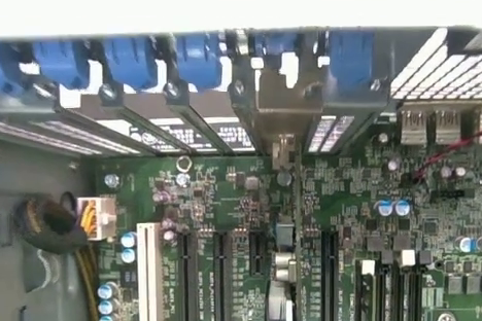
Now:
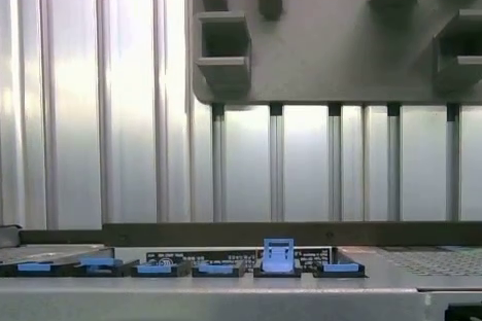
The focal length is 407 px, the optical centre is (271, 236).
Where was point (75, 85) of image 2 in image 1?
out of view
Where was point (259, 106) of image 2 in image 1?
out of view
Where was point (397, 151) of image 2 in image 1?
hidden
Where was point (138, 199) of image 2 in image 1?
hidden
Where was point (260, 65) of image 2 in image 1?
out of view
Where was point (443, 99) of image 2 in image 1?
out of view
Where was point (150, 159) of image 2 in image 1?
hidden
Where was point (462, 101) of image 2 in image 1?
out of view
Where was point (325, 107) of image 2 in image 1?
out of view
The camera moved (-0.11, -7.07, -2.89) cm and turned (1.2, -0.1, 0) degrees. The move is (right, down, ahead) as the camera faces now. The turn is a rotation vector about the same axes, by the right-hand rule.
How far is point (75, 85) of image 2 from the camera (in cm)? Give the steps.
In image 1: out of view, so can't triangulate
Estimated depth ≈ 27.8 cm
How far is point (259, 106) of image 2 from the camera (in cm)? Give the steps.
In image 1: out of view, so can't triangulate
Estimated depth ≈ 27.6 cm
